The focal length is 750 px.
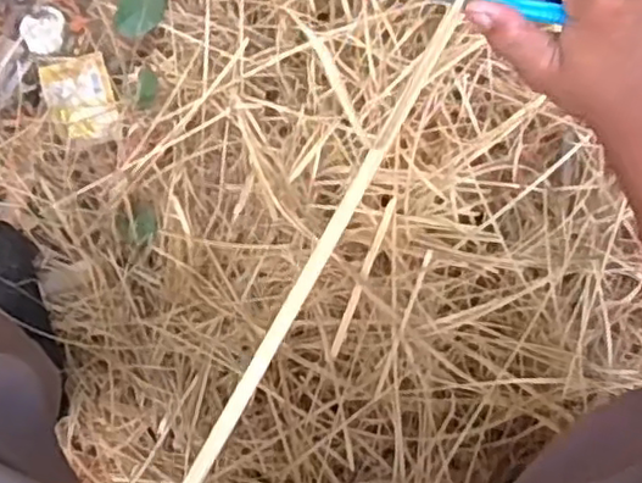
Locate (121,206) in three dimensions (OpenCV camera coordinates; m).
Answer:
(-0.240, -0.038, 0.888)

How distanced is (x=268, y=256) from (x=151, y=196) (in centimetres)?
18.4

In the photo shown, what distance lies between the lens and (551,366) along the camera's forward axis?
2.366ft

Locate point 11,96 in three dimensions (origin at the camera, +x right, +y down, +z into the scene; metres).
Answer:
(-0.388, -0.176, 0.939)

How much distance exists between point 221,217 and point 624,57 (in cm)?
53.4

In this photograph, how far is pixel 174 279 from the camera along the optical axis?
83.7 centimetres

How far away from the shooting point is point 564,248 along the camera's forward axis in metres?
0.723

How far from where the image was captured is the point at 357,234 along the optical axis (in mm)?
765

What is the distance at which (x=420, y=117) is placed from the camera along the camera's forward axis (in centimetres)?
77.4

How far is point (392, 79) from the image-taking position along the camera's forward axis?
809 mm

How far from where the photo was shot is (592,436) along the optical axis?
47.6cm

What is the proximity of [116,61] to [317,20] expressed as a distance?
262 mm

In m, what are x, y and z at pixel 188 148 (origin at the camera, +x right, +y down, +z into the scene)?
(-0.157, -0.105, 0.884)

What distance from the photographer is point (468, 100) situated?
2.590ft

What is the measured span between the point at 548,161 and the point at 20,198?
1.986ft

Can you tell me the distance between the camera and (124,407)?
2.539ft

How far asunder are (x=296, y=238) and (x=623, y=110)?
1.408 ft
